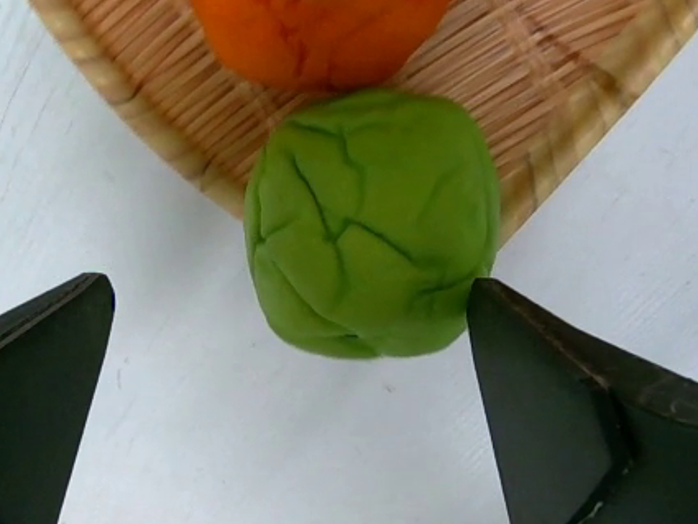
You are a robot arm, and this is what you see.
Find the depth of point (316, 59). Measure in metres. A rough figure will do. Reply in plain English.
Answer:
Measured from the camera, point (316, 59) is 0.14 m away.
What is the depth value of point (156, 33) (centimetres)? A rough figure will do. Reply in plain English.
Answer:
Along the camera's viewing axis, point (156, 33) is 18 cm out.
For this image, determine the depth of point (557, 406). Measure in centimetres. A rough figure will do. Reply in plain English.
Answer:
From the lens, point (557, 406) is about 10 cm away.
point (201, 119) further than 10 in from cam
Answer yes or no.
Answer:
no
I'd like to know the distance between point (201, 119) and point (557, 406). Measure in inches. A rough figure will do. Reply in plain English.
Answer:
A string stretched from point (201, 119) to point (557, 406) would measure 5 in.
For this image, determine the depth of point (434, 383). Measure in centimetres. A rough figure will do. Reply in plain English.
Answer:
The estimated depth of point (434, 383) from the camera is 29 cm.
